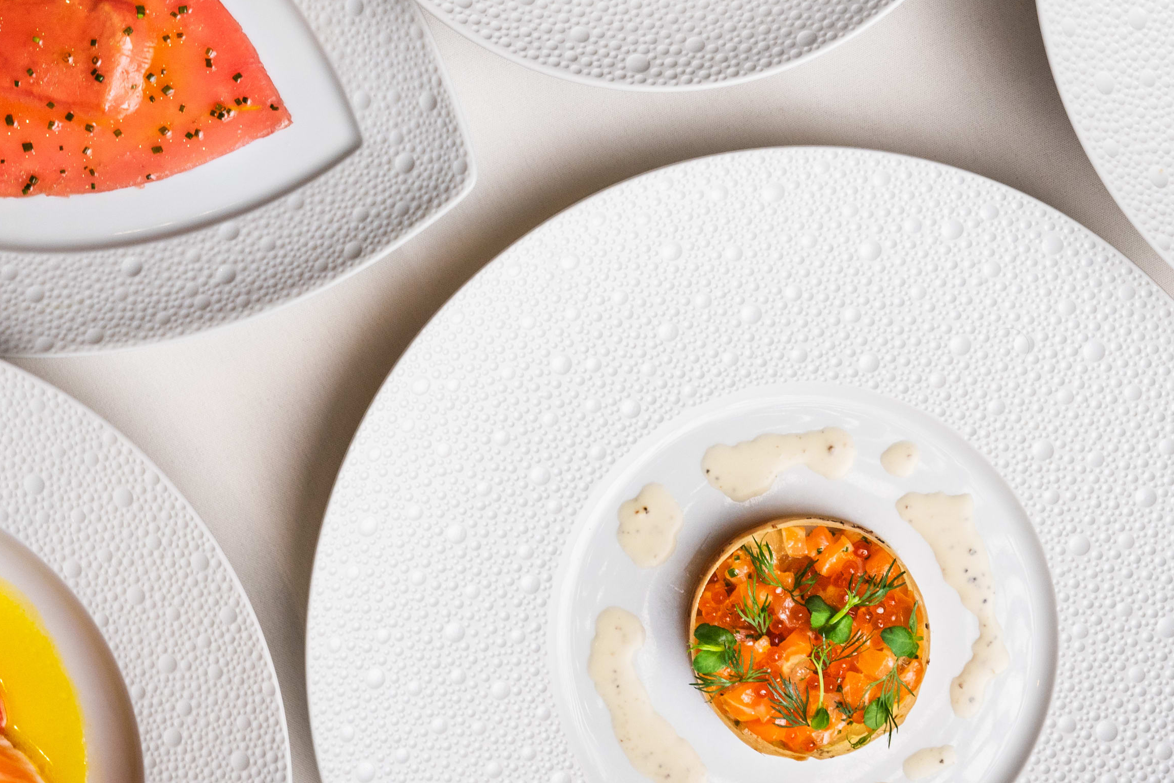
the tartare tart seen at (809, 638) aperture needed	70 millimeters
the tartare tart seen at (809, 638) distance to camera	375 millimeters
